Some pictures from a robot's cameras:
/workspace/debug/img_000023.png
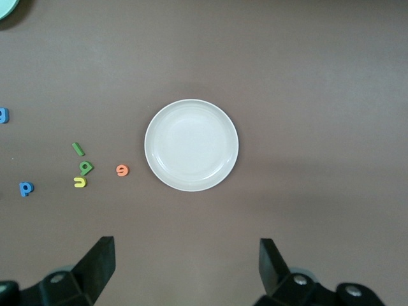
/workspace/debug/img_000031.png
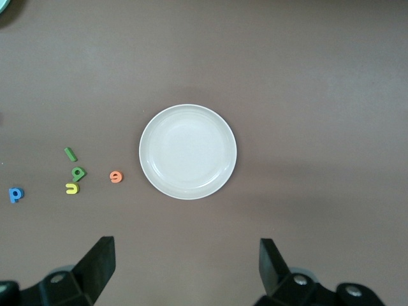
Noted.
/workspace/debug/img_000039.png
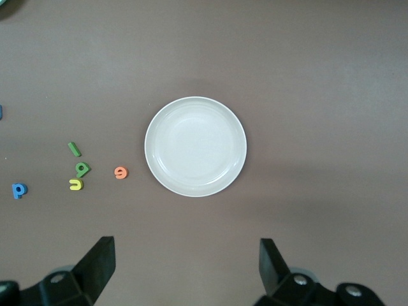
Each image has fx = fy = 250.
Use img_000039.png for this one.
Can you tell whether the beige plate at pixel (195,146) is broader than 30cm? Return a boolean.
False
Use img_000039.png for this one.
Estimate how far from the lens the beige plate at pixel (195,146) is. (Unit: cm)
50.0cm
